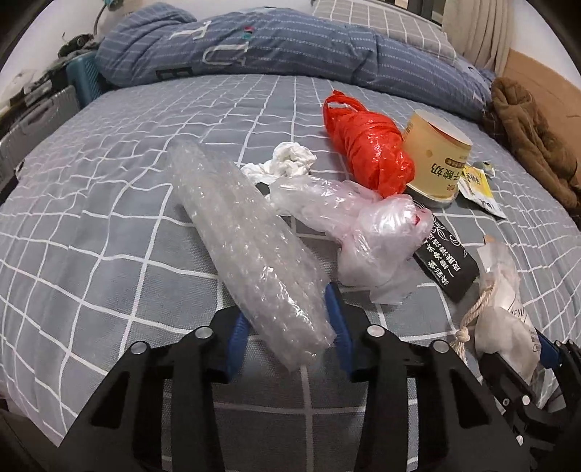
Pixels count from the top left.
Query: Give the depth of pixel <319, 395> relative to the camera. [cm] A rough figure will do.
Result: Depth: 8 centimeters.
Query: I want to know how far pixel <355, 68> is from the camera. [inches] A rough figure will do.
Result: 20 inches from the camera.
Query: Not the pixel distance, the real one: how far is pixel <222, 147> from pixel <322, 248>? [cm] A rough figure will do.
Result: Around 15 centimeters.
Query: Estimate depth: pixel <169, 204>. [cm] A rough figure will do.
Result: Roughly 15 centimeters from the viewpoint.
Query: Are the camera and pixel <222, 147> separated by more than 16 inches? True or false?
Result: False.
